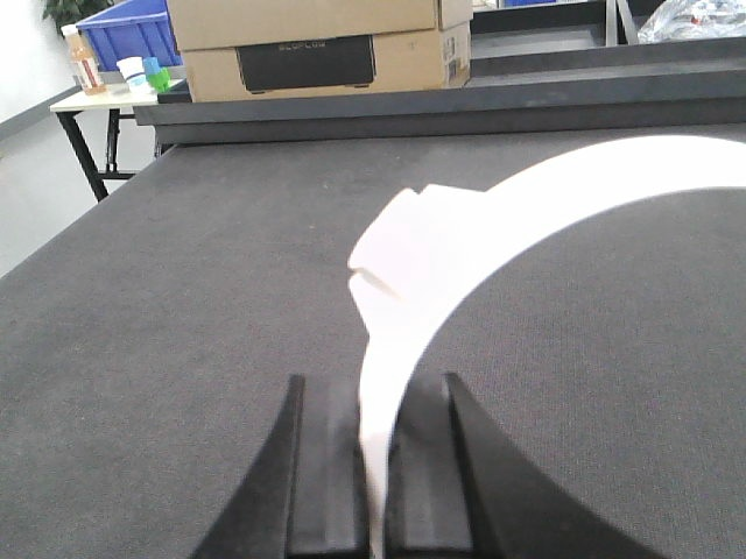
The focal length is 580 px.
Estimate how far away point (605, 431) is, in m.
0.421
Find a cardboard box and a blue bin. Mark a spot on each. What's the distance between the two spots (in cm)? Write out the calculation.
Cardboard box: pixel (413, 61), depth ≈ 88.6 cm
Blue bin: pixel (133, 28), depth ≈ 156.2 cm
Difference across the image ≈ 77.3 cm
Depth difference = 156.2 - 88.6 = 67.6 cm
Straight-line distance = √(difference across the image² + depth difference²) = √(77.3² + 67.6²) = 102.7 cm
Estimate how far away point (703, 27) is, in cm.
130.0
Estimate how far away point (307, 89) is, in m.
0.958
